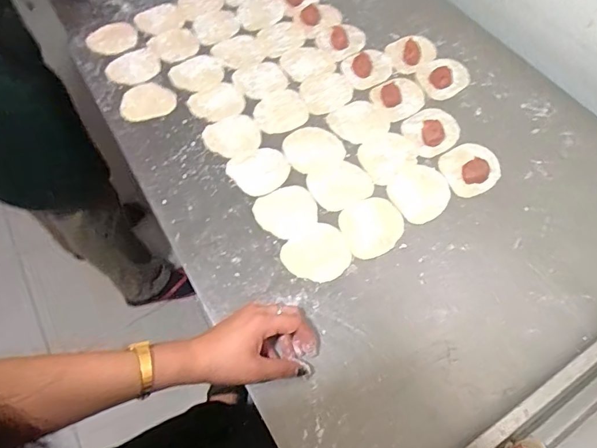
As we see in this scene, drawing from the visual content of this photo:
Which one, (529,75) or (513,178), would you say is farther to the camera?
(529,75)

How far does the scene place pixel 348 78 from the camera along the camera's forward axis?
2.290 feet

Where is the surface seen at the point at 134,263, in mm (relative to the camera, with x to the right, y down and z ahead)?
(-420, 100, 1236)

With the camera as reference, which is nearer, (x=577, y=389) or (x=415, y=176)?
(x=577, y=389)

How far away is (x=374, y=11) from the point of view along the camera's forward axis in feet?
2.504

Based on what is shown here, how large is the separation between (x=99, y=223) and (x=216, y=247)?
59.2 centimetres

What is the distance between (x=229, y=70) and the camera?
0.719 metres

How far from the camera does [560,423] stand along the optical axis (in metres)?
0.447

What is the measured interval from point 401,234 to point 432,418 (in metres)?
0.205

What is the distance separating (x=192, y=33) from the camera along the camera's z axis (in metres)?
0.764

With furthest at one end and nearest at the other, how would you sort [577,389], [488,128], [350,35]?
[350,35]
[488,128]
[577,389]

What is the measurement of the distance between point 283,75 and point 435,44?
254mm

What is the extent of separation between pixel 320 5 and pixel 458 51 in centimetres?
25.5

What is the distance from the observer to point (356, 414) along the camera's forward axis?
1.542 feet

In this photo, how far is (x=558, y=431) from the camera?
0.444 meters

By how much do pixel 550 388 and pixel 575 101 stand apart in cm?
44.7

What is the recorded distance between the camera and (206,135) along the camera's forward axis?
2.162 ft

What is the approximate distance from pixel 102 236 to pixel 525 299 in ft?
3.002

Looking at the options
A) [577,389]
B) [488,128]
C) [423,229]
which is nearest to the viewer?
[577,389]

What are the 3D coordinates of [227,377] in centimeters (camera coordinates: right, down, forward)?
(-6.7, 14.8, 46.2)

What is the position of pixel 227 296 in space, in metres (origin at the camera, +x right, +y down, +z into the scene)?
(-0.080, 0.082, 0.544)

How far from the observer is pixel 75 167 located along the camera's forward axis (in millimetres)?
964

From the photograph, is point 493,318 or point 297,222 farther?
point 297,222
